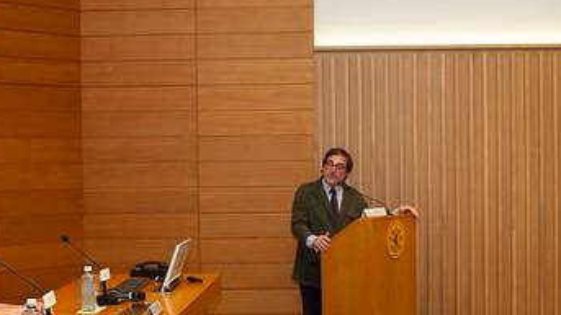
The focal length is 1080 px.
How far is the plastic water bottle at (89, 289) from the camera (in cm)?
470.7
